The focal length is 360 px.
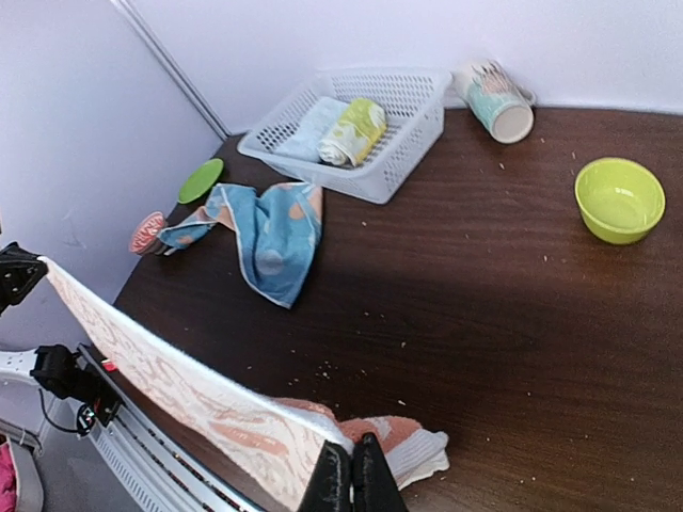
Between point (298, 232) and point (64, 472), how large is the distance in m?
0.708

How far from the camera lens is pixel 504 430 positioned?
0.300 m

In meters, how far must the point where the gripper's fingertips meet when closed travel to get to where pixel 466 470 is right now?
0.278

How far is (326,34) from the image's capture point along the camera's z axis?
62.7 cm

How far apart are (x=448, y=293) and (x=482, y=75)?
1.160 feet

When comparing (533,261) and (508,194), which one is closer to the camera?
(533,261)

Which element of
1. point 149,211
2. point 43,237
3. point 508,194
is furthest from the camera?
point 149,211

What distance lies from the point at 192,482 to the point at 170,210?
74.0cm

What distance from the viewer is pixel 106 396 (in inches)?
21.89

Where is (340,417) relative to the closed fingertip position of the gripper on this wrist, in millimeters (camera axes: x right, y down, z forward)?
(-8, 131, 291)

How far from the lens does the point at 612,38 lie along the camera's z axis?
388 mm

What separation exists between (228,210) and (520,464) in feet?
2.095

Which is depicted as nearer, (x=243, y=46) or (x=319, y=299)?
(x=319, y=299)

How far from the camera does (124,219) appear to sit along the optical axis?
2.648 ft

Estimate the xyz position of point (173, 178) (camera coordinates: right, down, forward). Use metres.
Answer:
(-0.486, -0.211, 0.923)

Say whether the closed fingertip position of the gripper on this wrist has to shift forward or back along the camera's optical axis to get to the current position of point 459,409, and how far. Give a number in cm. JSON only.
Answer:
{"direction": "forward", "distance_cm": 24.1}

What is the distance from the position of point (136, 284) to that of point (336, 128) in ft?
1.866

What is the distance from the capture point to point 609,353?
291 millimetres

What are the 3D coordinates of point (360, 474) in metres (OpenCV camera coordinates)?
(0.003, 0.050, 0.072)

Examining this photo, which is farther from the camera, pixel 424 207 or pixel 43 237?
pixel 43 237

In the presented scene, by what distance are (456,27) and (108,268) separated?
3.058 ft

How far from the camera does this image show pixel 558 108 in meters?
0.511

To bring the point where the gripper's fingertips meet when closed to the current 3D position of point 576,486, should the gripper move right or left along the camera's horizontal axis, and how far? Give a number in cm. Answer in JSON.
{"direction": "right", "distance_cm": 20.8}

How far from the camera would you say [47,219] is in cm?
62.9

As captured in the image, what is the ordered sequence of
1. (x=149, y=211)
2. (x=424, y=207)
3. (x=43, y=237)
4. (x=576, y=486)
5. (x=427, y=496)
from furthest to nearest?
(x=149, y=211) > (x=43, y=237) > (x=424, y=207) > (x=427, y=496) > (x=576, y=486)

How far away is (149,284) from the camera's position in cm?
71.5

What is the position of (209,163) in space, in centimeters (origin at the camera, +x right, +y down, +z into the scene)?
(-35.8, -23.5, 88.0)
